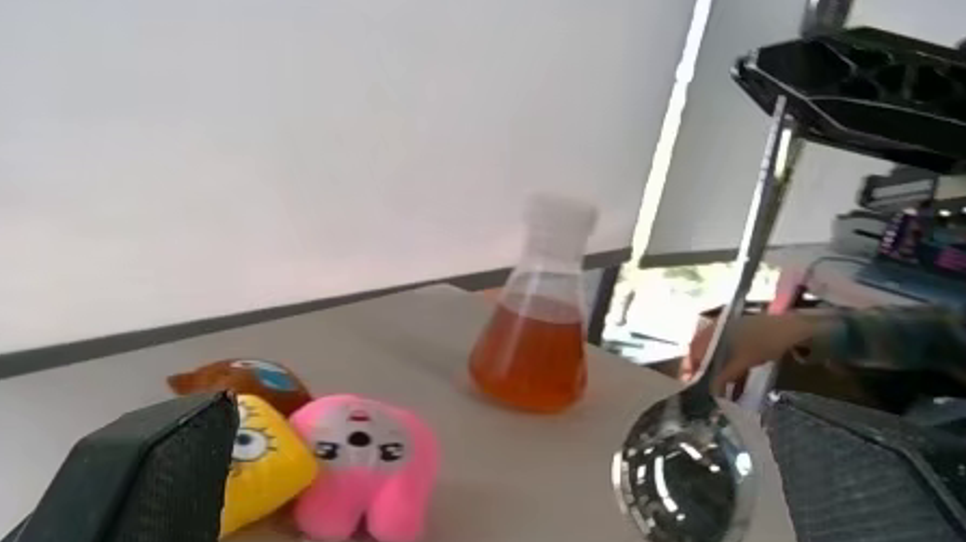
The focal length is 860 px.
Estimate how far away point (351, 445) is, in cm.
49.2
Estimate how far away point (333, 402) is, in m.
0.516
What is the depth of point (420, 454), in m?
0.502
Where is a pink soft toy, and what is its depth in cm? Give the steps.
Pixel: (379, 454)
Edge pixels: (320, 470), (435, 470)
Apparent size = 435 - 320 = 115 px
Real size ~ 6.7 cm
Depth = focal length * real size / apparent size = 860 * 6.7 / 115 = 50.1 cm
